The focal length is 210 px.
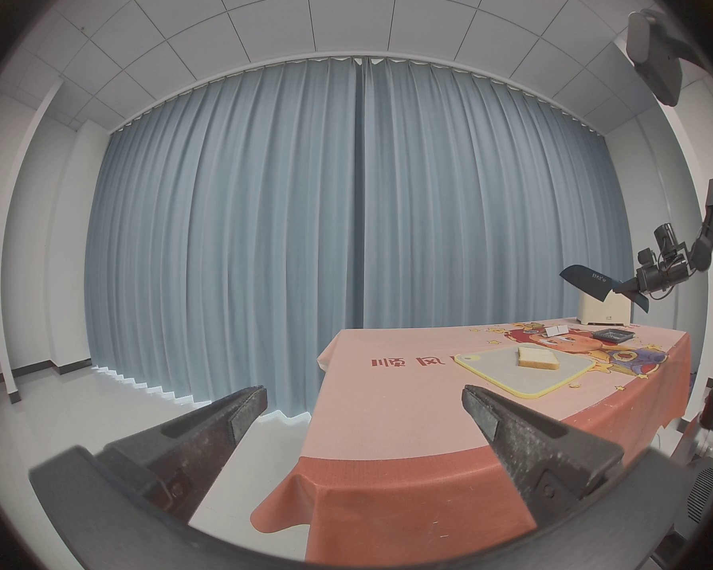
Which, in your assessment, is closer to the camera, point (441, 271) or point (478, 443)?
point (478, 443)

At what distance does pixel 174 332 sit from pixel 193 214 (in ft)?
2.793

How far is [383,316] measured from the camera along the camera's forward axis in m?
1.203

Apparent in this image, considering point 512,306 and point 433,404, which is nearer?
point 433,404

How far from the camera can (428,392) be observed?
0.868 ft

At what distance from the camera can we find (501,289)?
1228 mm

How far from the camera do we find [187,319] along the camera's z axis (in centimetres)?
118.4

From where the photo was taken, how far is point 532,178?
3.991 feet

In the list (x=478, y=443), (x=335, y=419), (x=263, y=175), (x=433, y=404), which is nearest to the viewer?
(x=478, y=443)

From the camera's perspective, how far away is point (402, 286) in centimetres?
118.9

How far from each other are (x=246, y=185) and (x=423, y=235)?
3.895 feet

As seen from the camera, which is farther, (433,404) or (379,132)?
(379,132)

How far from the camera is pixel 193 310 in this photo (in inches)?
46.58

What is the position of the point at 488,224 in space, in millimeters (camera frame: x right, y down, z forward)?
(866, -398, 1199)

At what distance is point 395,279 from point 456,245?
0.452 meters

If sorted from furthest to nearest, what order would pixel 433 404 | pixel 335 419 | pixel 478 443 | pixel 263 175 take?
pixel 263 175 > pixel 433 404 > pixel 335 419 > pixel 478 443

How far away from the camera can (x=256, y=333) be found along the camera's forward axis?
118.4cm

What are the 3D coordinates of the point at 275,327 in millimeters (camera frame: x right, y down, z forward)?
(-493, 256, 1203)

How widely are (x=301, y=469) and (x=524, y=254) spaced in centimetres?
169.1

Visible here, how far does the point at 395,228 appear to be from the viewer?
120.0 cm

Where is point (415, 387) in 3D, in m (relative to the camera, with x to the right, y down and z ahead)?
(0.087, 0.152, 0.284)

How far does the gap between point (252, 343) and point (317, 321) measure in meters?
0.438

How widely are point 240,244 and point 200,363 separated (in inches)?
34.41
